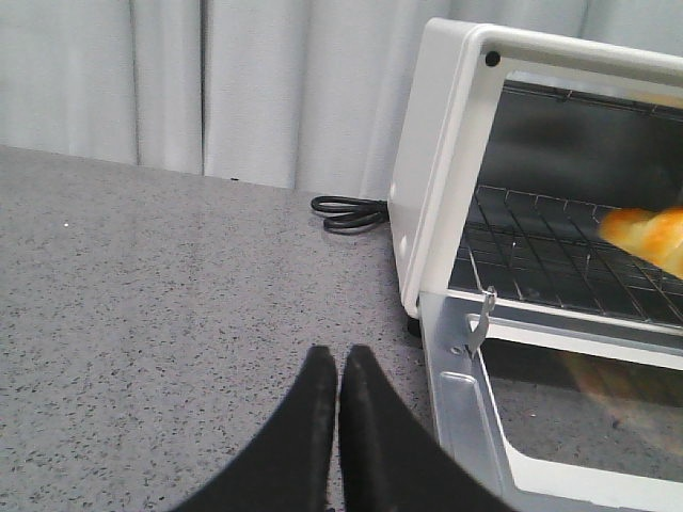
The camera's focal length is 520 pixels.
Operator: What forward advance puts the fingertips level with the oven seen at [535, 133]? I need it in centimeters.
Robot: That'd be 39.3 centimeters.
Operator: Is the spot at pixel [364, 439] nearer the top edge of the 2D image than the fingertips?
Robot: No.
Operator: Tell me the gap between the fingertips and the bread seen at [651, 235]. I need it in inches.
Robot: That's about 11.8 inches.
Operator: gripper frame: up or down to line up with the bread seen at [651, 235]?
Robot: Move the gripper down.
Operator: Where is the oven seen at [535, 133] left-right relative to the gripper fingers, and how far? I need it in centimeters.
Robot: 18.5 centimeters right, more or less.
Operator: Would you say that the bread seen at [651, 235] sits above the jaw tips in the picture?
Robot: Yes.
